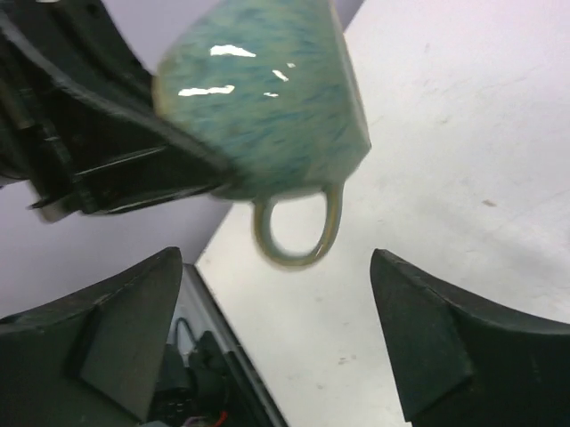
Need depth of the mug at column 267, row 98 from the camera. Answer in a sentence. Answer: In camera coordinates, the mug at column 267, row 98 has a depth of 5.9 inches.
Report the point-to-point distance between the spot at pixel column 39, row 52 and the mug at column 267, row 98. Answer in a sentence. Answer: A straight line from the spot at pixel column 39, row 52 to the mug at column 267, row 98 would be 3.9 inches long.
please estimate depth for the spot at pixel column 114, row 226
Answer in a sentence. Answer: Measured from the camera, the spot at pixel column 114, row 226 is 24.7 inches away.
Now find how far the spot at pixel column 256, row 42 is from the spot at pixel column 287, row 233. Answer in a sentence. Answer: The actual distance between the spot at pixel column 287, row 233 and the spot at pixel column 256, row 42 is close to 16.3 inches.
When you look at this picture and think about how far things are from the camera, which would you say is nearer, the spot at pixel column 256, row 42 or the spot at pixel column 287, row 233? Answer in a sentence. Answer: In the depth comparison of the spot at pixel column 256, row 42 and the spot at pixel column 287, row 233, the closer one is the spot at pixel column 256, row 42.
How far is the spot at pixel column 114, row 226 away from the spot at pixel column 345, row 76? Answer in a sentence. Answer: The straight-line distance between the spot at pixel column 114, row 226 and the spot at pixel column 345, row 76 is 22.9 inches.
Is it more than 4 inches from the camera to the spot at pixel column 345, row 76? (Y/N) Answer: Y
Is the spot at pixel column 39, row 52 less than 3 inches from the camera? (Y/N) Answer: N
